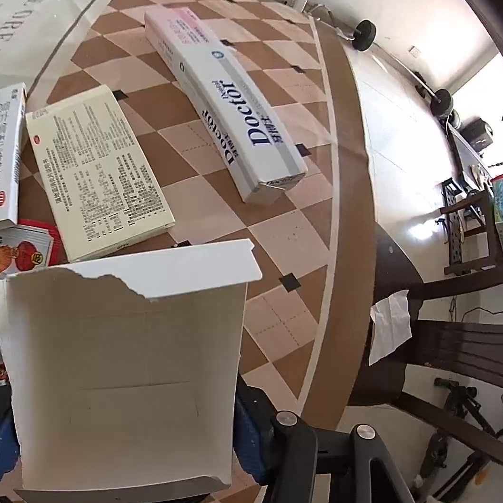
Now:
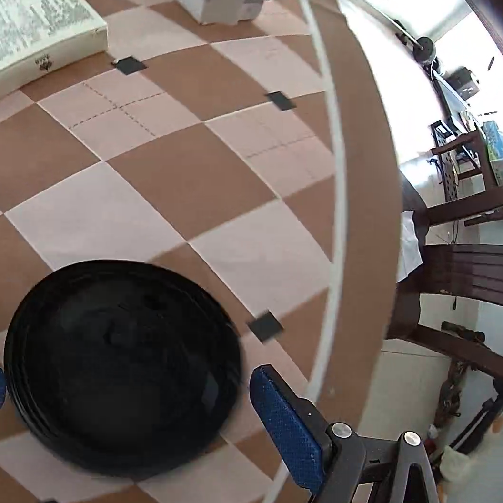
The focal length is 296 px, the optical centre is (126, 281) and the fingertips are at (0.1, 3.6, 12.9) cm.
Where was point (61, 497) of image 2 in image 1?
out of view
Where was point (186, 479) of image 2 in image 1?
out of view
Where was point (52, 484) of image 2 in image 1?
out of view
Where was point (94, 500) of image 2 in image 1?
out of view
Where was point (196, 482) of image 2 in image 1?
out of view
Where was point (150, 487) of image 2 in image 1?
out of view
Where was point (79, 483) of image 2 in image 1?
out of view
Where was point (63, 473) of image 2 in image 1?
out of view
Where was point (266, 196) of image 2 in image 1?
[262, 361]
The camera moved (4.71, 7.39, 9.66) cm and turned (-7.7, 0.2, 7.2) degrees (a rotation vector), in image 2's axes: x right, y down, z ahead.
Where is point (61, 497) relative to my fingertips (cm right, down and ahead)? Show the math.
In image 1: out of view, so can't triangulate
Estimated depth ~ 13.8 cm
Right of the camera ~ -3.9 cm
Down from the camera ~ 12.8 cm
Offset = (right, down, depth) - fingertips = (-3.9, 12.8, 13.8) - (0.1, 3.6, 12.9) = (-4.0, 9.2, 0.9) cm
Between the fingers? no
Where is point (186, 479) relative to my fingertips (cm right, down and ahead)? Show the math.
In image 1: out of view, so can't triangulate
Estimated depth ~ 13.7 cm
Right of the camera ~ 3.4 cm
Down from the camera ~ 11.1 cm
Offset = (right, down, depth) - fingertips = (3.4, 11.1, 13.7) - (0.1, 3.6, 12.9) = (3.3, 7.5, 0.8) cm
Between the fingers? no
